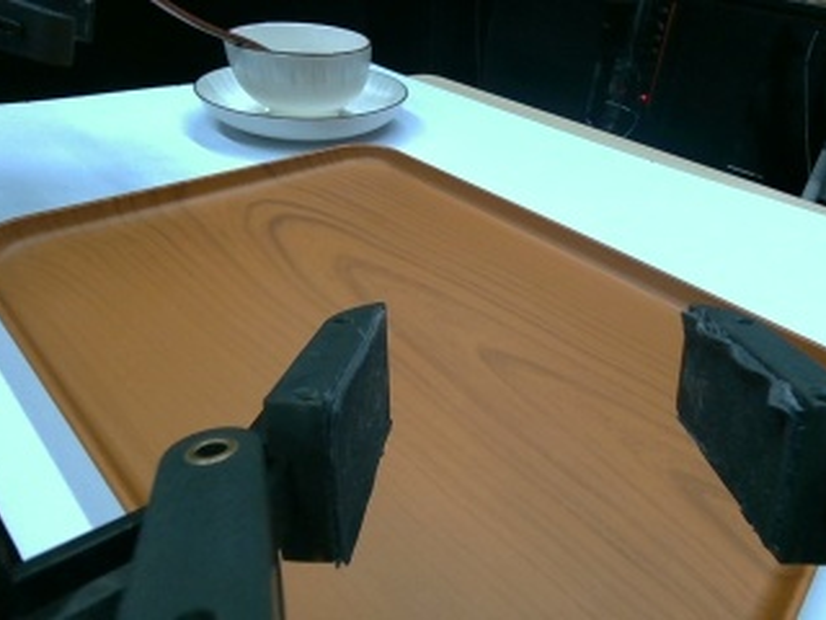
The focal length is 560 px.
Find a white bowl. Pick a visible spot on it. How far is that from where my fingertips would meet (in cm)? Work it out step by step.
Where the fingertips would meet: at (530, 352), depth ~ 11.2 cm
White bowl: at (303, 78), depth ~ 42.6 cm
Ahead = object depth - fingertip depth = 42.6 - 11.2 = 31.4 cm
Right of the fingertips ~ -14.8 cm
Down from the fingertips ~ -18.6 cm
Total distance = sqrt(ahead**2 + right**2 + down**2) = sqrt(31.4**2 + (-14.8)**2 + (-18.6)**2) = 39.4 cm
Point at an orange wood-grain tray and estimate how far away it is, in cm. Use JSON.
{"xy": [553, 510], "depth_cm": 19.4}
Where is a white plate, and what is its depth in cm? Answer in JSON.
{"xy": [236, 109], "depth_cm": 42.5}
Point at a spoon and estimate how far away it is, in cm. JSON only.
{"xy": [238, 40], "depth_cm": 42.0}
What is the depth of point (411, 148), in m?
0.465
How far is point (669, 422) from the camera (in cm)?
23.4
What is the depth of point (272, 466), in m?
0.070
